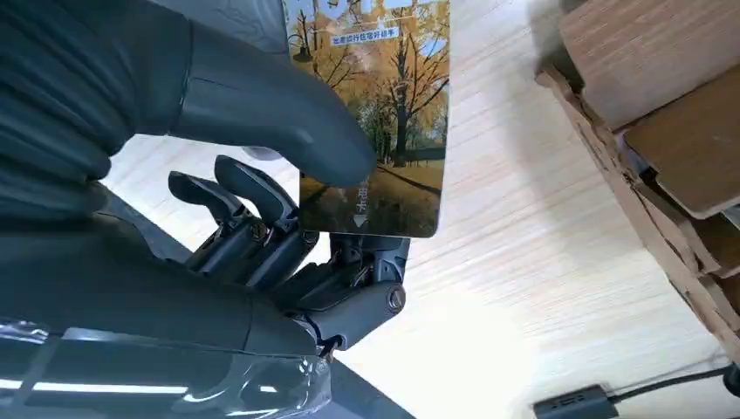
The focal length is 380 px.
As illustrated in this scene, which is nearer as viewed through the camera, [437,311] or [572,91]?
[572,91]

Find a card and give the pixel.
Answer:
(375,131)

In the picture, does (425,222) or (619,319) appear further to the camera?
(619,319)

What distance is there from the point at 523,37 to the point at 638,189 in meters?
0.079

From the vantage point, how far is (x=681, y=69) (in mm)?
142

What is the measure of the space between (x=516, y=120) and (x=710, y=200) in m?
0.090

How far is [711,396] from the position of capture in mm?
385

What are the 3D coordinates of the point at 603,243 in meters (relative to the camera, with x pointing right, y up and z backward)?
(0.151, -0.021, -0.243)

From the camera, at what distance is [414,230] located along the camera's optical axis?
0.123 m

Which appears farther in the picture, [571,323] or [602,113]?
[571,323]

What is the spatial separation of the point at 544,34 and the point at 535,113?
37mm

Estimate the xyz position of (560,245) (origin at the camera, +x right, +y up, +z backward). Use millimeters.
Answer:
(123, -22, -244)

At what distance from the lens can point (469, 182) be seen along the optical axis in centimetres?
21.2

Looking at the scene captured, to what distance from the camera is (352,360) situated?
1.095 ft

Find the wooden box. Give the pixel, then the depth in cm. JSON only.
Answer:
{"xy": [664, 131], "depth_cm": 14.1}

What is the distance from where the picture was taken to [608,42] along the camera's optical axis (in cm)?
14.3

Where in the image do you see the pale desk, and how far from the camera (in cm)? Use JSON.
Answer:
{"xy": [524, 263], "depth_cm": 25.4}

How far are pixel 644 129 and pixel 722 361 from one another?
33.4cm

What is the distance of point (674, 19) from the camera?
13.6 centimetres

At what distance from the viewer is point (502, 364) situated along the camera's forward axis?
33.9 centimetres
